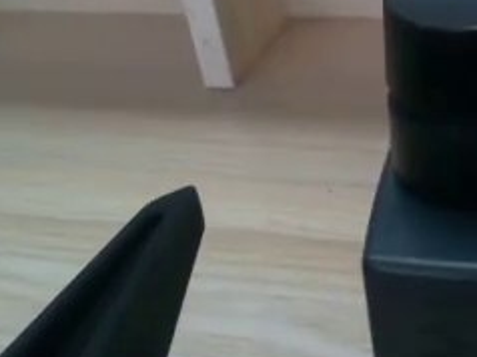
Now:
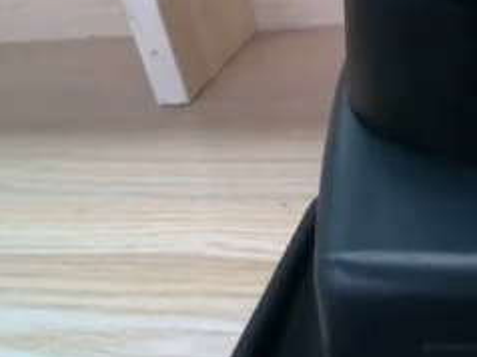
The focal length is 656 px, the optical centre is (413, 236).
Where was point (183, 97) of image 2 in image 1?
[229, 82]
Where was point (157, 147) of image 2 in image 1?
[210, 129]
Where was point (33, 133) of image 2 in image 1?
[93, 107]
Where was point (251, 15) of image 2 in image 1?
[284, 1]
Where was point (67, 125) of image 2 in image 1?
[124, 101]
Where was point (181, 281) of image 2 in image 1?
[245, 252]
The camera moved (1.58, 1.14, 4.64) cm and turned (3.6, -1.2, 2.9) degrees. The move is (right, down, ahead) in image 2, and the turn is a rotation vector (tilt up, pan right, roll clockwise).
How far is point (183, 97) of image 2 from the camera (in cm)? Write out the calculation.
Match in image 1: (229, 82)
Lens distortion: small
With the camera's turn undone = (229, 82) rotated by (-3.6, 1.2, -2.9) degrees = (239, 135)
Shift in x = 239 - 183 = 56 px
Pixels from centre = 239 - 413 = -174 px
Depth = (focal length * move right - pixels from centre * move ahead) / shift = (656 * 1.58 - (-174) * 4.64) / 56 = (1036.48 - (-807.36)) / 56 = 1843.84 / 56 = 32.9 cm
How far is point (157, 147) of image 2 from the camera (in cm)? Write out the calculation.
Match in image 1: (210, 129)
Lens distortion: small
With the camera's turn undone = (210, 129) rotated by (-3.6, 1.2, -2.9) degrees = (222, 181)
Shift in x = 222 - 157 = 65 px
Pixels from centre = 222 - 413 = -191 px
Depth = (focal length * move right - pixels from centre * move ahead) / shift = (656 * 1.58 - (-191) * 4.64) / 65 = (1036.48 - (-886.24)) / 65 = 1922.72 / 65 = 29.6 cm
